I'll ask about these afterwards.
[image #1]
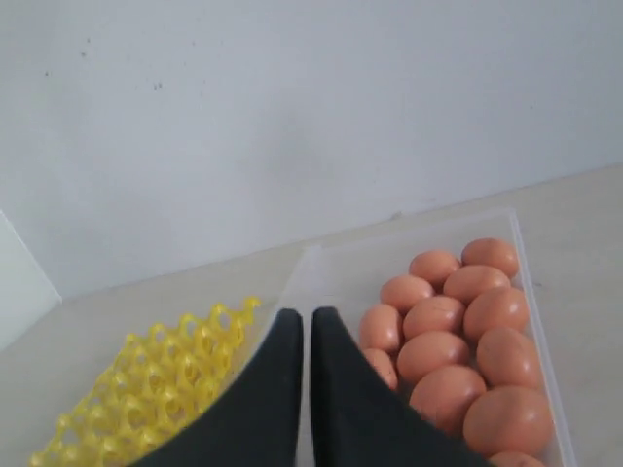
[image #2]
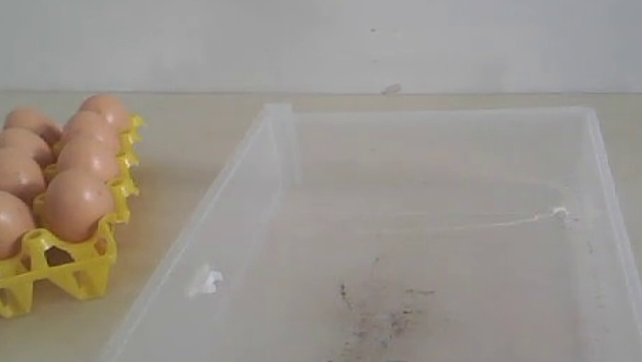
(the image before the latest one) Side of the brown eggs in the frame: right.
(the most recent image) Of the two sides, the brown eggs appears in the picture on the left.
